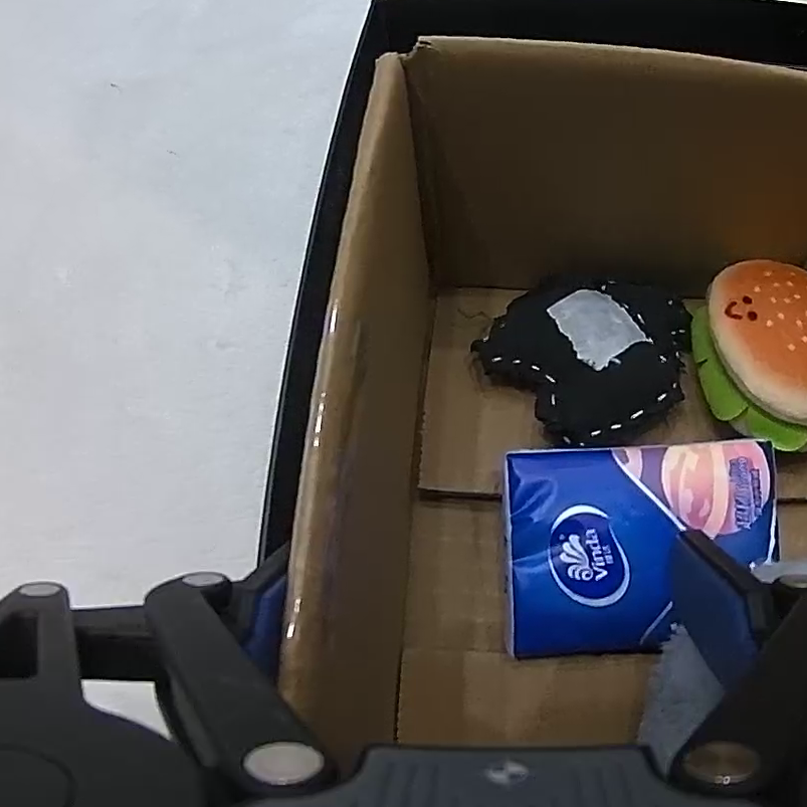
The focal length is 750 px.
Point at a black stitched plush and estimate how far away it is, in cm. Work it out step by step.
Pixel: (583, 358)
Edges: (533, 291), (665, 414)
Apparent size = sqrt((665 - 533)^2 + (414 - 291)^2) = 180 px
Real size ≈ 5.3 cm
Depth = focal length * real size / apparent size = 750 * 5.3 / 180 = 22.1 cm
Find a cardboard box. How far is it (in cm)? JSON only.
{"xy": [714, 178], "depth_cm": 19.2}
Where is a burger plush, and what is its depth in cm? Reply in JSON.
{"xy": [784, 350], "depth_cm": 19.2}
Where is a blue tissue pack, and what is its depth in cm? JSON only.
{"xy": [613, 551], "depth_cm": 17.7}
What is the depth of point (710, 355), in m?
0.204
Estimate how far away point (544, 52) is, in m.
0.164
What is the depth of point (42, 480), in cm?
21.7
